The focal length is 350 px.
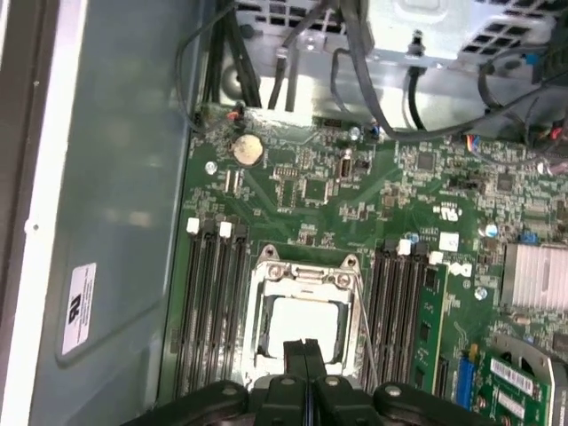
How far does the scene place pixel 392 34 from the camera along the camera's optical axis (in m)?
0.162

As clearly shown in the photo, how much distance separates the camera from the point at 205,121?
0.784 feet

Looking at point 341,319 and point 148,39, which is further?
point 341,319

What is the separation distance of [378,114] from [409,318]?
0.442 ft

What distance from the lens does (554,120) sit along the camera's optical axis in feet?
0.830

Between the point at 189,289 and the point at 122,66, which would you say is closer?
the point at 122,66

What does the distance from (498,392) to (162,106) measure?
25.0cm

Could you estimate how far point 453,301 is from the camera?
0.241 metres

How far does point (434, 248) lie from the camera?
0.794 ft

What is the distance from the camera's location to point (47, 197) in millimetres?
88

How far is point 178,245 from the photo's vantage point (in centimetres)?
23.5

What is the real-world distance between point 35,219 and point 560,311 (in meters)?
0.306

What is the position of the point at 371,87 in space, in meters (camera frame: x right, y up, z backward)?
(0.047, 0.068, -0.185)

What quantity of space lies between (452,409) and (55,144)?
128 millimetres

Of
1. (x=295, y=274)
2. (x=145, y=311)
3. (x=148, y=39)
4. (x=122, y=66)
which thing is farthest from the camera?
(x=295, y=274)

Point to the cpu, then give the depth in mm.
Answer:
(306, 324), 229 mm

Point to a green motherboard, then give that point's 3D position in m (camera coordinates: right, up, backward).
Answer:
(373, 185), at (0.062, 0.021, -0.242)

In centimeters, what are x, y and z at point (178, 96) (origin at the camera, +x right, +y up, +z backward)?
(-5.9, 6.9, -20.1)

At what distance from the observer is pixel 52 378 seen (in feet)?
0.373
